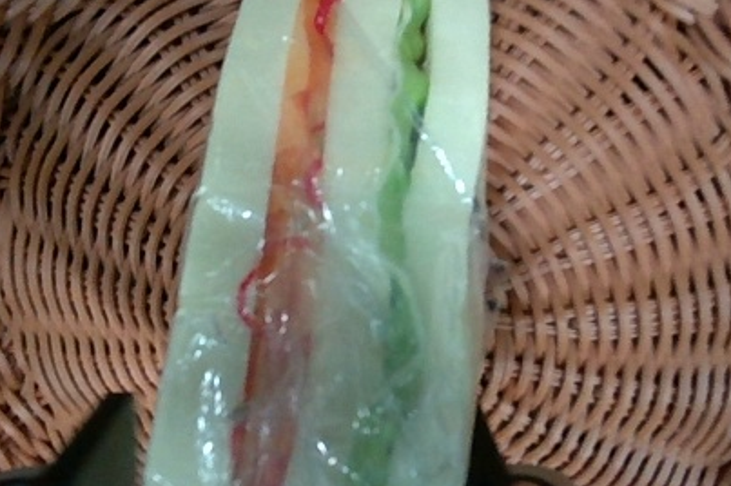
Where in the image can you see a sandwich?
341,280

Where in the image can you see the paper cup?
This image doesn't seem to have a paper cup in it.

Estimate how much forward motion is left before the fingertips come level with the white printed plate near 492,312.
The camera can't see the white printed plate from here.

